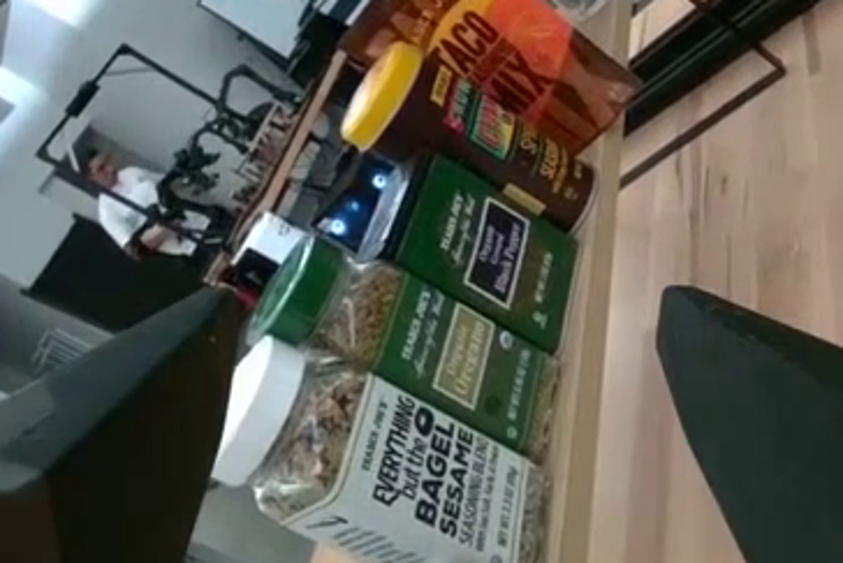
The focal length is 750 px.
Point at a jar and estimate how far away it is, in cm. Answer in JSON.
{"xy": [371, 471], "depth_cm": 21.6}
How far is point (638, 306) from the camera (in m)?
0.514
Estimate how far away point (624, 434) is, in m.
0.458
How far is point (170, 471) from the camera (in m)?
0.083
